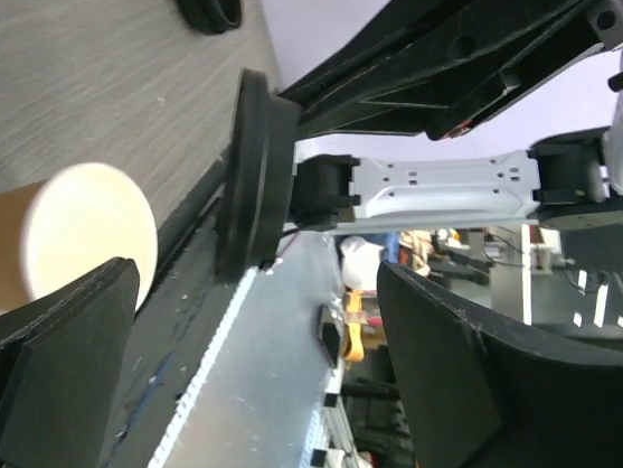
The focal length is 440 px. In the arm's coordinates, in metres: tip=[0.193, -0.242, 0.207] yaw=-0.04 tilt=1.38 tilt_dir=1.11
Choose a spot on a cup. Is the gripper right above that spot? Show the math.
Cup: pixel (12, 247)
Where the gripper would land: (24, 277)
Error right in the picture ≈ -0.009 m
Error up in the picture ≈ 0.013 m
Picture right, in the arm's axes = (cos(yaw), sin(yaw)) = (cos(-0.04), sin(-0.04)) = (0.999, -0.040)
Picture up, in the arm's axes = (-sin(yaw), cos(yaw)) = (0.040, 0.999)
Move = error right × picture right + error up × picture up = -0.009 × (0.999, -0.040) + 0.013 × (0.040, 0.999) = (-0.008, 0.013) m
Goal = tip + move = (0.193, -0.242) + (-0.008, 0.013) = (0.185, -0.229) m
Distance to move = √((-0.008)² + 0.013²) = 0.015 m
Lined up (within 0.02 m)? 0.015 < 0.02, so yes
